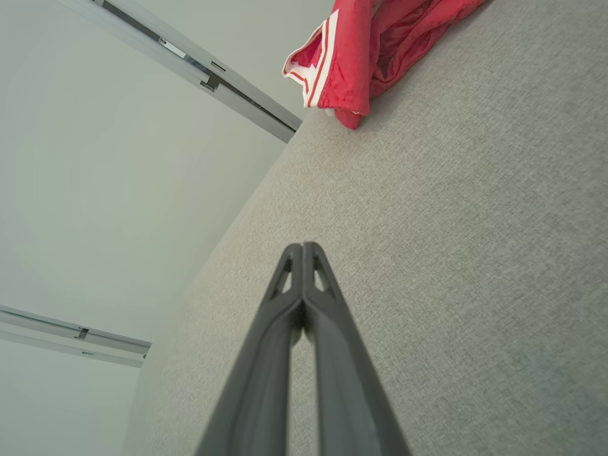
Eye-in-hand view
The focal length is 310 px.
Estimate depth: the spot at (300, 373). About 23.9 cm.
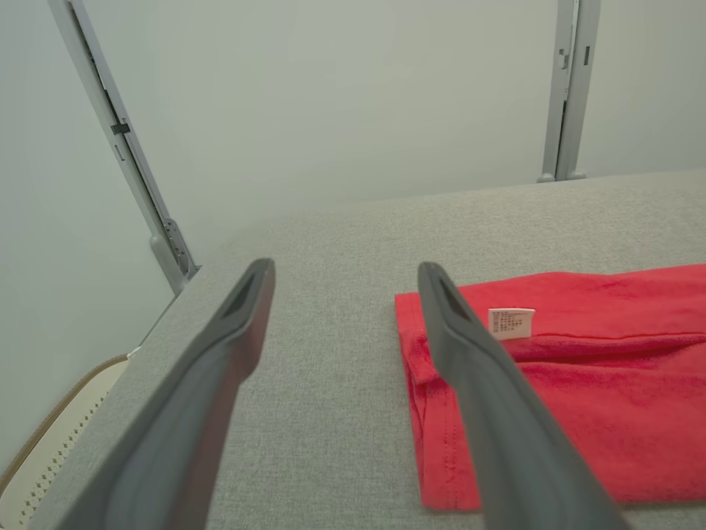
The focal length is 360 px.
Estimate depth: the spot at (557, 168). About 84.6 cm.
